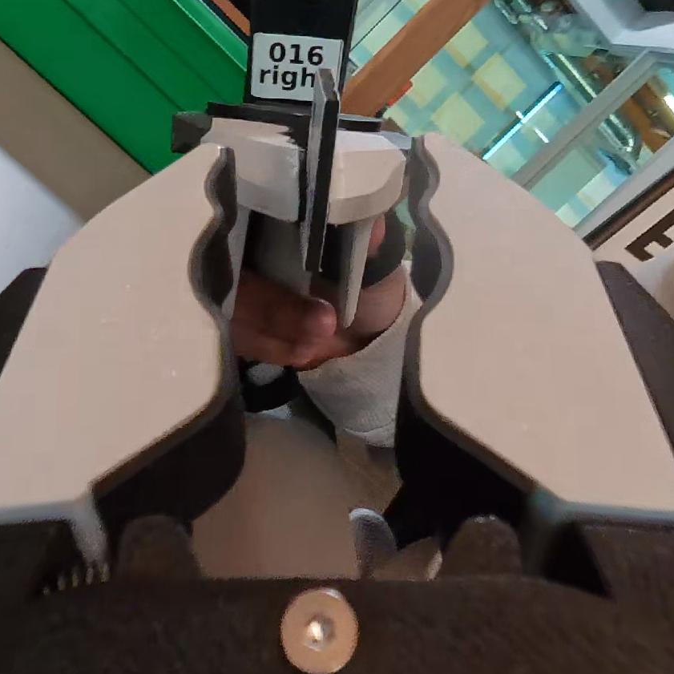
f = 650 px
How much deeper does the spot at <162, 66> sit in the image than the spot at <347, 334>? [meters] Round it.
0.08 m
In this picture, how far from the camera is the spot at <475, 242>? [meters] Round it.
0.10 m
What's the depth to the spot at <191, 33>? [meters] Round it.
0.39 m
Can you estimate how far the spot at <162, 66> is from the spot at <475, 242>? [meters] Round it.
0.38 m
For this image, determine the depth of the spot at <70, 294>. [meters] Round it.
0.09 m
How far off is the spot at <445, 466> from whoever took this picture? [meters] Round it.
0.08 m
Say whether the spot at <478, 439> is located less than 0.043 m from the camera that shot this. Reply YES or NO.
NO
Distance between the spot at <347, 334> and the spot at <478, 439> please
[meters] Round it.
0.25 m
